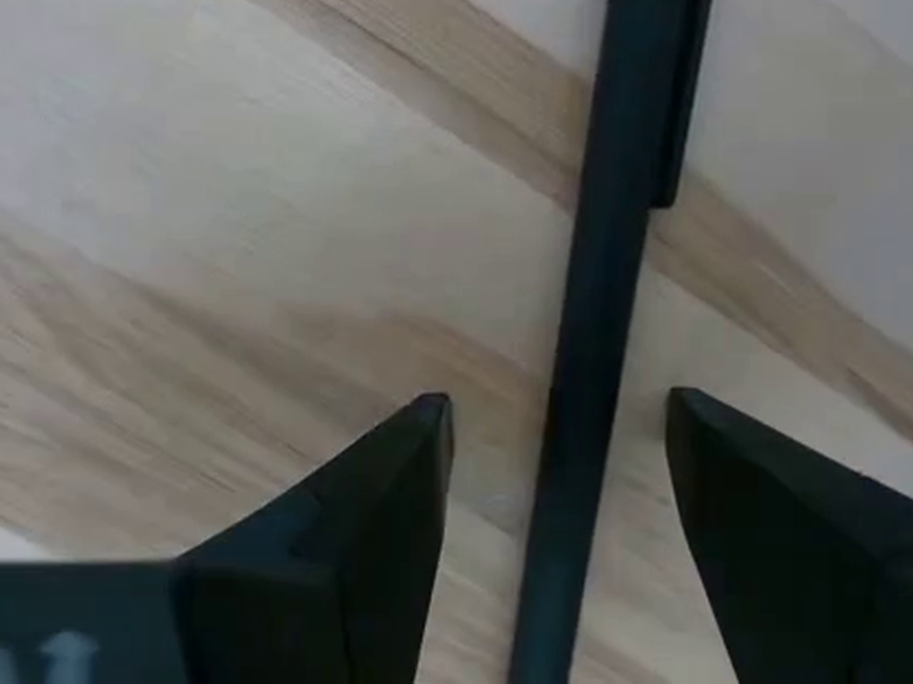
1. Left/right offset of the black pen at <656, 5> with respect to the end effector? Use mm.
12 to the right
